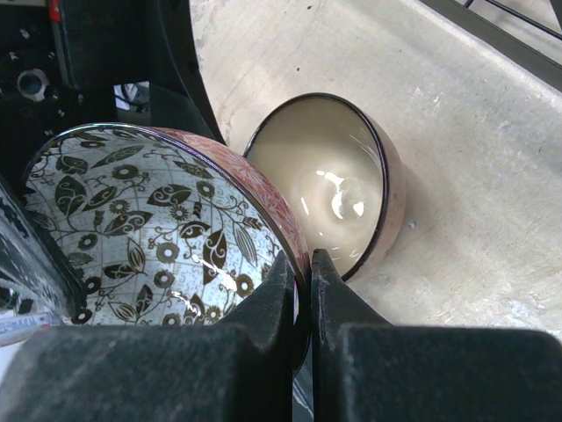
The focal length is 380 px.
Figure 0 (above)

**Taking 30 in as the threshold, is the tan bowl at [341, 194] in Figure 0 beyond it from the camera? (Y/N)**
N

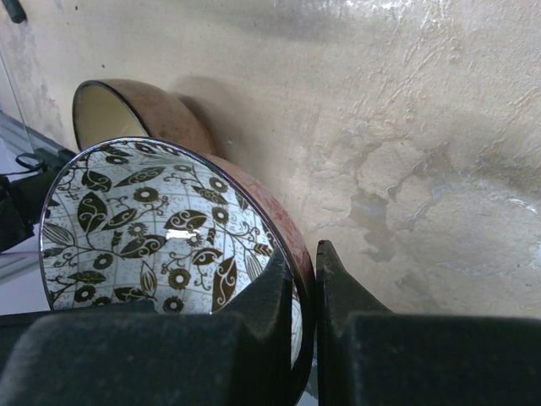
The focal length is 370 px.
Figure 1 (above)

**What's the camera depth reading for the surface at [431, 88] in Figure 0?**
Somewhere near 10.0 in.

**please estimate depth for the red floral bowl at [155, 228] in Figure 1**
Somewhere near 6.7 in.

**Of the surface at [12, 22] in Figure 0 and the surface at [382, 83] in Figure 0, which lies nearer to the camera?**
The surface at [12, 22] in Figure 0 is the nearer one.

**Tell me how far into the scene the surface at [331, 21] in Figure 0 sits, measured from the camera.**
It's roughly 12.7 in from the lens.

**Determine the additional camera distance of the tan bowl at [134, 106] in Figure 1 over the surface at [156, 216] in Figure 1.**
Around 2.6 in, I think.

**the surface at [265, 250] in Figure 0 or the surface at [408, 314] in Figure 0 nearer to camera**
The surface at [265, 250] in Figure 0 is closer.

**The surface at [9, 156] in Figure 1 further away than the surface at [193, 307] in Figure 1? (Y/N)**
Y

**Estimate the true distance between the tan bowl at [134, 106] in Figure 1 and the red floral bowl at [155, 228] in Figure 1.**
Roughly 3.9 in in a straight line.

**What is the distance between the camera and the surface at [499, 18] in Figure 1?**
It's 5.4 in away.

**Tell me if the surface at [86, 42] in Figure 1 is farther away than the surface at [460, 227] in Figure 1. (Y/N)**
Y

